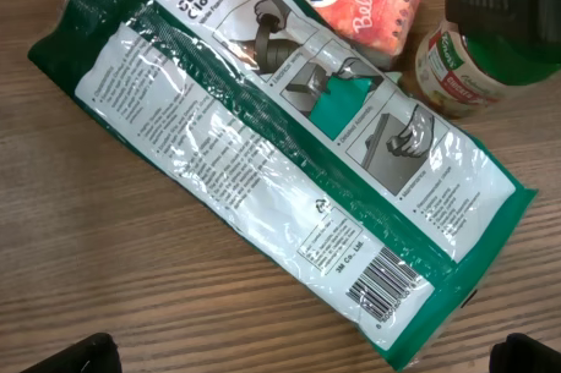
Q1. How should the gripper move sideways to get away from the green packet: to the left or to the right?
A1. left

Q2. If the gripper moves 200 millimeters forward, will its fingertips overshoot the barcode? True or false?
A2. True

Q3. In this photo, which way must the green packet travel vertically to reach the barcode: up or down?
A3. down

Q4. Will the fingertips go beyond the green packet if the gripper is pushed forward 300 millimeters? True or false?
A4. True

